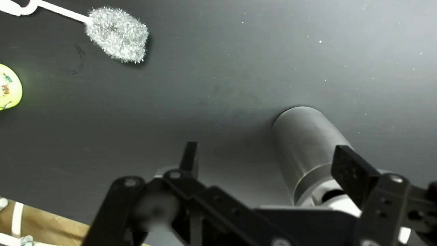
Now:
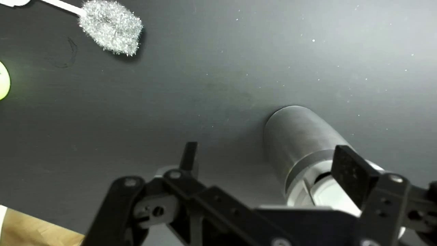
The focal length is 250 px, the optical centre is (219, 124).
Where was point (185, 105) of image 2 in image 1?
[193, 107]
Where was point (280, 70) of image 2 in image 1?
[286, 71]
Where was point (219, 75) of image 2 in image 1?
[226, 78]
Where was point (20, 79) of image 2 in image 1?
[32, 86]
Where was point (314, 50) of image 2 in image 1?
[321, 51]
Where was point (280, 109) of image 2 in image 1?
[288, 110]
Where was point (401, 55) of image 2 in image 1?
[409, 54]
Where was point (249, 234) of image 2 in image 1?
on the gripper
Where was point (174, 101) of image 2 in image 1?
[182, 104]
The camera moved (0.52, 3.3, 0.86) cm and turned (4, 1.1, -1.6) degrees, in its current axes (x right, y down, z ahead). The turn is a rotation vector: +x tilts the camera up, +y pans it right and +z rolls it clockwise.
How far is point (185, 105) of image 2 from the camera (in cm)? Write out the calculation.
Same point in image 1: (193, 107)
Lens distortion: small
With the camera's turn undone = (193, 107) rotated by (-4, -1.1, 1.6) degrees = (188, 124)
Shift in y = 124 - 105 = 19 px
Pixels from centre = 124 - 124 = 0 px
Depth = (focal length * move down - pixels from centre * move ahead) / shift = (250 * 3.3 - 0 * 0.86) / 19 = (825 - 0) / 19 = 825 / 19 = 43.4 cm
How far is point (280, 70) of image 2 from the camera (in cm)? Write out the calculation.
Same point in image 1: (286, 71)
Lens distortion: small
With the camera's turn undone = (286, 71) rotated by (-4, -1.1, 1.6) degrees = (281, 91)
Shift in y = 91 - 70 = 21 px
Pixels from centre = 91 - 124 = -33 px
Depth = (focal length * move down - pixels from centre * move ahead) / shift = (250 * 3.3 - (-33) * 0.86) / 21 = (825 - (-28.38)) / 21 = 853.38 / 21 = 40.6 cm
